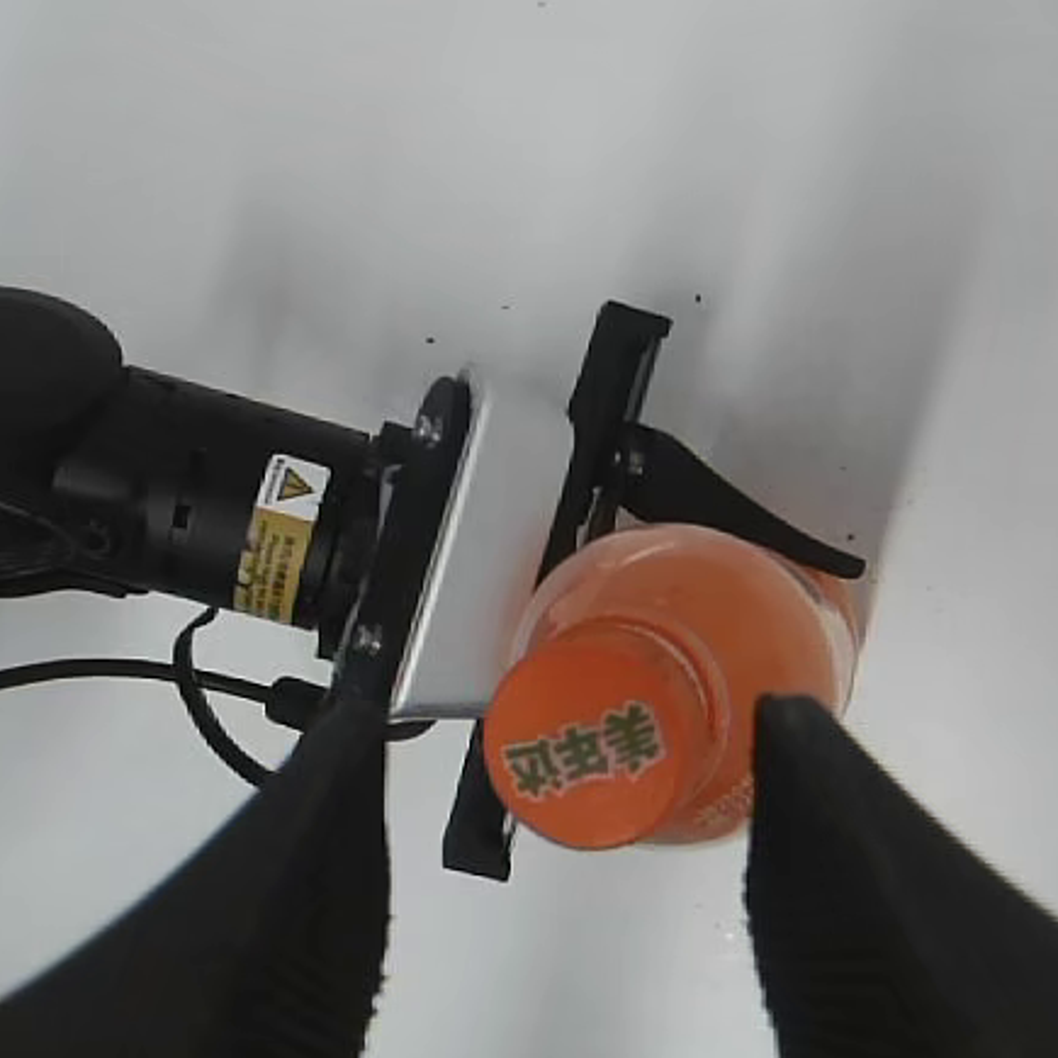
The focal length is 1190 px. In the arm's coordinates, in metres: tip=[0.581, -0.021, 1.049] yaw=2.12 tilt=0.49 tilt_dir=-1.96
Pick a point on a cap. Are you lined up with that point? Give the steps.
Cap: pixel (611, 738)
Where the gripper would land: (638, 734)
Gap right in the image ~ -0.004 m
Gap up in the image ~ -0.001 m
Image right, in the arm's axes = (cos(yaw), sin(yaw)) = (cos(2.12), sin(2.12)) = (-0.522, 0.853)
Image up, in the arm's axes = (-sin(yaw), cos(yaw)) = (-0.853, -0.522)
Move = gap right * image right + gap up * image up = -0.004 * (-0.522, 0.853) + (-0.001) * (-0.853, -0.522) = (0.003, -0.003) m
Target = tip + move = (0.581, -0.021) + (0.003, -0.003) = (0.584, -0.024) m
Distance to move = sqrt(0.003**2 + (-0.003)**2) = 0.004 m
Lined up (within 0.02 m)? 0.004 < 0.02, so yes
